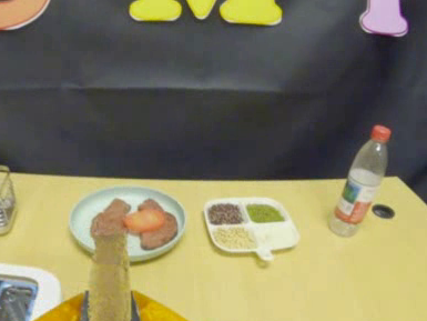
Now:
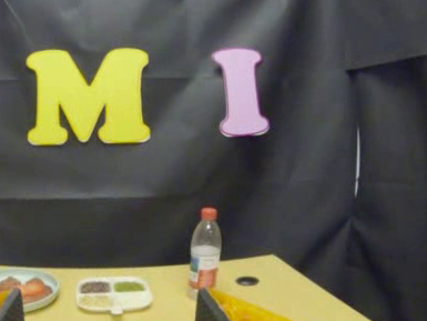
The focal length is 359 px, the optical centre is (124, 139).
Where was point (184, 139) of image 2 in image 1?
[319, 28]
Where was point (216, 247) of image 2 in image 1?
[379, 174]
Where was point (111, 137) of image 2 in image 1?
[235, 15]
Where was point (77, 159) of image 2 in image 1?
[192, 40]
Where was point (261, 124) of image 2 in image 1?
[401, 26]
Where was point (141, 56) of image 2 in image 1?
out of view
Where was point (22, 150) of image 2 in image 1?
[123, 27]
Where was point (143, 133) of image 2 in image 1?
[274, 15]
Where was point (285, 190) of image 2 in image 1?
[408, 104]
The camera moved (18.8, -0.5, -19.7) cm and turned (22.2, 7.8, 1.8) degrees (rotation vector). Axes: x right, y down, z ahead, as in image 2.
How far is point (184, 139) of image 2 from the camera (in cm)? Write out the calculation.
Match in image 1: (319, 28)
Lens distortion: too large to triangulate
Depth ≈ 106.6 cm
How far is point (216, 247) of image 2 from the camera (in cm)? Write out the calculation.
Match in image 1: (379, 174)
Lens distortion: too large to triangulate
Depth ≈ 68.7 cm
